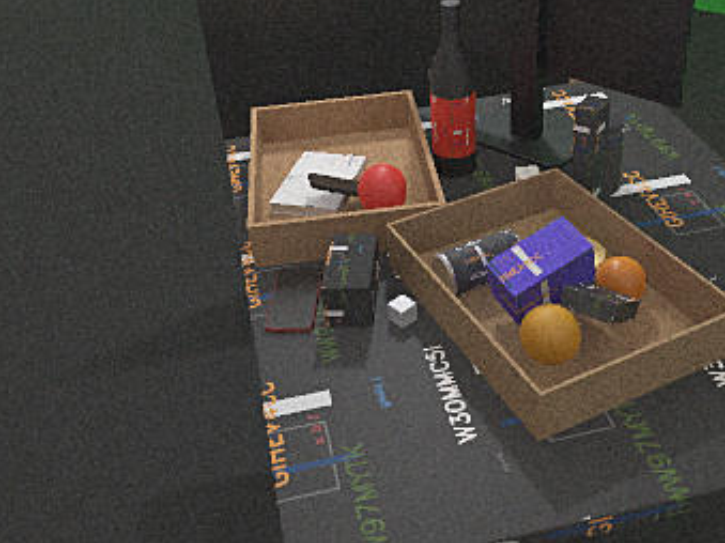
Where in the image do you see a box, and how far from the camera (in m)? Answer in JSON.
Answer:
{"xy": [591, 144], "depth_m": 1.317}

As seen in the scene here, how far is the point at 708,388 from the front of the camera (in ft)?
3.54

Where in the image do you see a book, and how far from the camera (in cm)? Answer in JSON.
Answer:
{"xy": [315, 202], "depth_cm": 145.1}

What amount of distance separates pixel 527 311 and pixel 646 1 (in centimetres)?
53.6

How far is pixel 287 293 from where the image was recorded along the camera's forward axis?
1286mm

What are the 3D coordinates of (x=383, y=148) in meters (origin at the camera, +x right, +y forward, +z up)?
(0.040, 1.614, 0.228)

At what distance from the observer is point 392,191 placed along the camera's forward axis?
1339 millimetres

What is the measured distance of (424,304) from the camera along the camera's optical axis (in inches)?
49.01

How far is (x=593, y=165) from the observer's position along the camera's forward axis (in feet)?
4.38

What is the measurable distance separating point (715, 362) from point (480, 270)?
1.072ft

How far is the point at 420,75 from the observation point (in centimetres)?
205.3

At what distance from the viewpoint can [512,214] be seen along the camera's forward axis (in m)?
1.38

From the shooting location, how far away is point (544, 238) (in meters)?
1.15

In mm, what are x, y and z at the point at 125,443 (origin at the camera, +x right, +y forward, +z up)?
(-514, 1942, -371)

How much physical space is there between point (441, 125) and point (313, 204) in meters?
0.25
